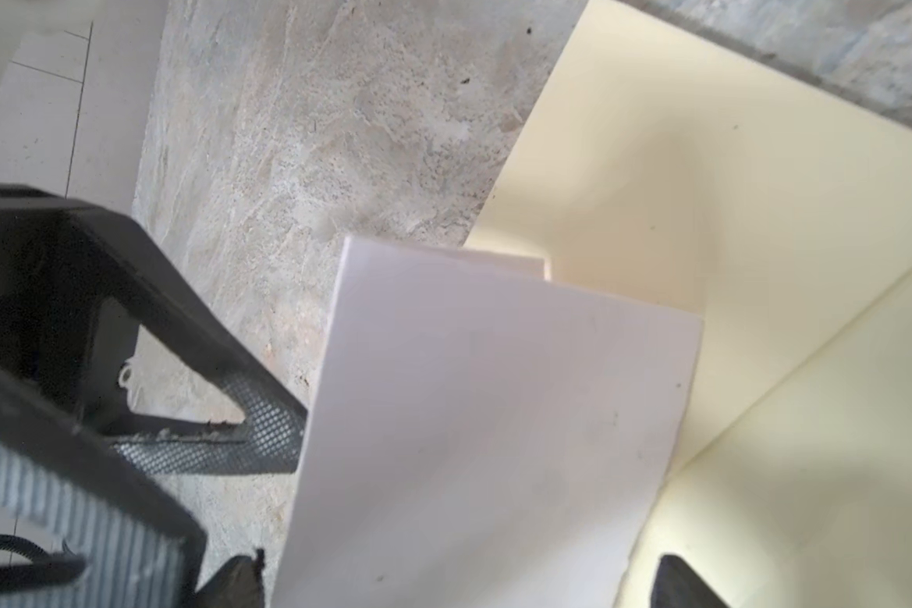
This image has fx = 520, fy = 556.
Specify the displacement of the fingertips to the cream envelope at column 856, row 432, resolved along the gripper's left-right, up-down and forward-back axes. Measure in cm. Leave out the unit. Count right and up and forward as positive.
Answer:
(7.9, 2.0, 1.4)
